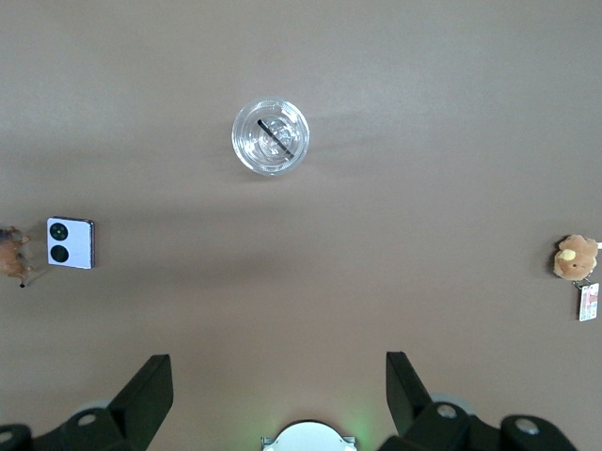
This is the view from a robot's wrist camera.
Operator: How far should the jaws open to grab the phone seen at <71, 242>?
Robot: 8.4 cm
Operator: The phone seen at <71, 242> and the lion seen at <12, 254>: distance?
Robot: 9.5 cm
